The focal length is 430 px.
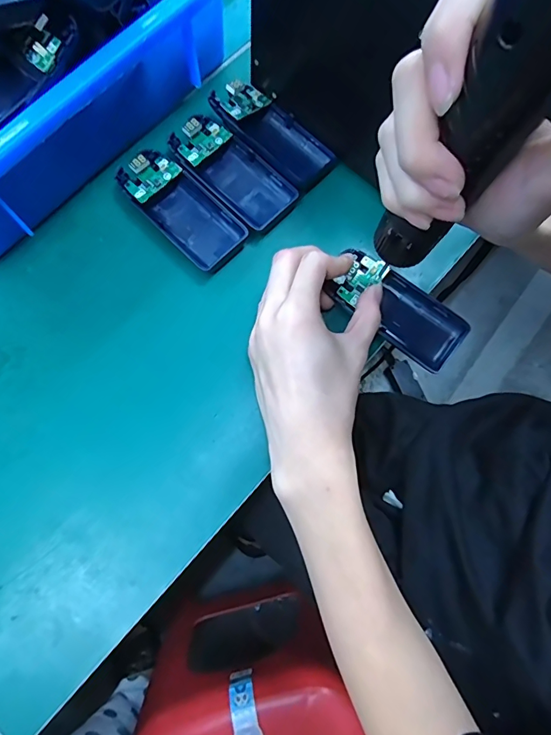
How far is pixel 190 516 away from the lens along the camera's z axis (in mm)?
275

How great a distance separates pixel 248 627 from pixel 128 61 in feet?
3.396

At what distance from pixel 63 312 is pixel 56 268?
1.34 inches

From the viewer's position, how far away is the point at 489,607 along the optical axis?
35.4 centimetres

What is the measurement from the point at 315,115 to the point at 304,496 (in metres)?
0.290

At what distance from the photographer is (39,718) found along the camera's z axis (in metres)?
0.248

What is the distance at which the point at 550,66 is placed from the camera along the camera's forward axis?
0.128m

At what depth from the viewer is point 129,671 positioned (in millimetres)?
868

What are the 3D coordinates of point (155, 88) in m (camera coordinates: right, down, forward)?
(-0.088, -0.204, 0.316)

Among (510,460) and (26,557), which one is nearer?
(26,557)

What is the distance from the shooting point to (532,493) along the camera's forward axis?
36.8 centimetres

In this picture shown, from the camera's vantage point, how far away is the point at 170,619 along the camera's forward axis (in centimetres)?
93.3

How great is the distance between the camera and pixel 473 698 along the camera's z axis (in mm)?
347

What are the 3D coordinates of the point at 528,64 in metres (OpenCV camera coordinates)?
(0.077, -0.092, 0.131)

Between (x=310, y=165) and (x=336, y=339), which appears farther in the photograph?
(x=310, y=165)

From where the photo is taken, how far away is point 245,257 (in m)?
0.321

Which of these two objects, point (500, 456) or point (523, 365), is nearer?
point (500, 456)

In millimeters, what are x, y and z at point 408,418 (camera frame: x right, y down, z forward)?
(134, 51, 435)

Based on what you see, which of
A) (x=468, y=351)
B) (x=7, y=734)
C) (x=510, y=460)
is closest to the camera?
(x=7, y=734)

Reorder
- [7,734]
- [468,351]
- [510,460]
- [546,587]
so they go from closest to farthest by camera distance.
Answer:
[7,734] < [546,587] < [510,460] < [468,351]

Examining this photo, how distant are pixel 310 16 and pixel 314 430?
253 millimetres

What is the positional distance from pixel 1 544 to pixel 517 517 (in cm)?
39.1

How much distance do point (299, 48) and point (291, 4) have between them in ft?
0.096
